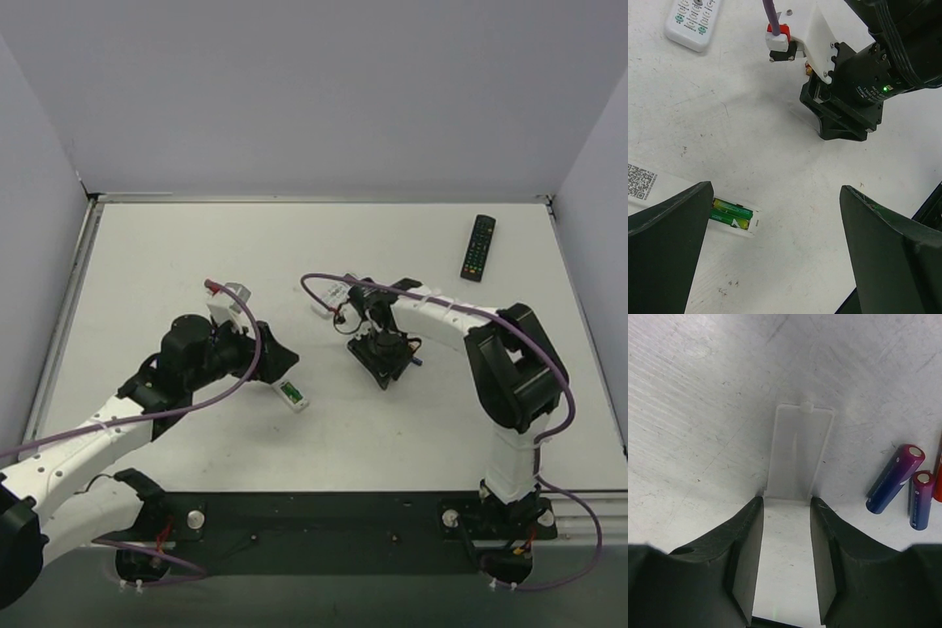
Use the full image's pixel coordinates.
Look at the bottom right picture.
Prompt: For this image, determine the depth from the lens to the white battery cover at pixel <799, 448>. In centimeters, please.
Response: 12 centimeters

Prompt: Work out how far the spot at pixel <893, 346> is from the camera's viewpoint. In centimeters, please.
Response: 9 centimeters

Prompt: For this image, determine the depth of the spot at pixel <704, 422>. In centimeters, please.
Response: 11 centimeters

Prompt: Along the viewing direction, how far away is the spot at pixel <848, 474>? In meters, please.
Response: 0.13 meters

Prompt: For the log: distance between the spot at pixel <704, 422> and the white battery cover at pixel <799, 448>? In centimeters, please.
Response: 4 centimeters

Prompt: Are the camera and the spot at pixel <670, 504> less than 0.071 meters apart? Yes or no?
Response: no

